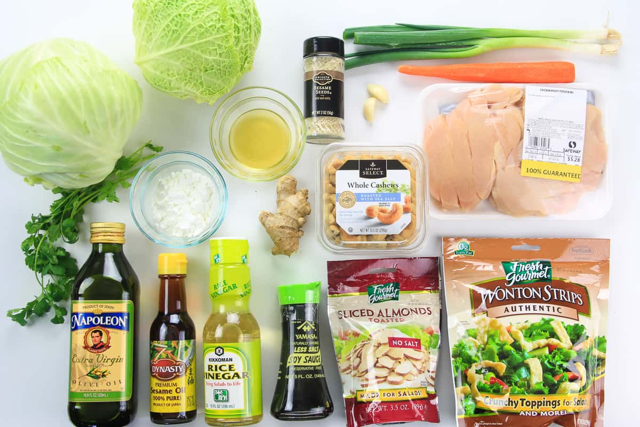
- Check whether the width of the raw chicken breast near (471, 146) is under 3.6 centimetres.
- No.
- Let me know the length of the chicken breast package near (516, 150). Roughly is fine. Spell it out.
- Twenty centimetres.
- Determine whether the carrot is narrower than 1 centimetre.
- No.
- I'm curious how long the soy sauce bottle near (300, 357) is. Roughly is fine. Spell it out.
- Fourteen centimetres.
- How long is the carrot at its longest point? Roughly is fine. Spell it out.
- Nineteen centimetres.
